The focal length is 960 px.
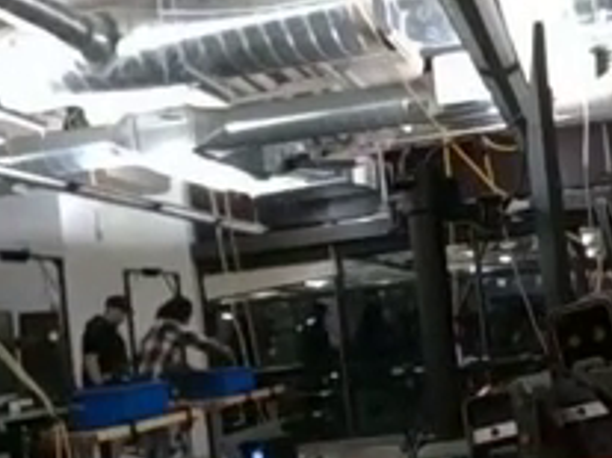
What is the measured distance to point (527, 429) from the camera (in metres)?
0.596

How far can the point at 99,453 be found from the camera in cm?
455.9

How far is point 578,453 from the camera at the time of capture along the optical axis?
60.1cm

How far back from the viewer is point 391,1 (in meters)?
4.164

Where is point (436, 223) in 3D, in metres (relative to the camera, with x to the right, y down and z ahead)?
(0.194, -0.008, 1.398)

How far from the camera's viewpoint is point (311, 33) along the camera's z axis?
14.522ft

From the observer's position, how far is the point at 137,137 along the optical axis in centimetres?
556.4

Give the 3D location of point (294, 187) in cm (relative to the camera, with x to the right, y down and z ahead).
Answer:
(-4.5, -24.1, 590.9)

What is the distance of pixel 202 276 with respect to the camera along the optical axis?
594.6cm

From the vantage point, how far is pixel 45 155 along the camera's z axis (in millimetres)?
5630

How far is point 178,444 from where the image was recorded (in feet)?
16.697
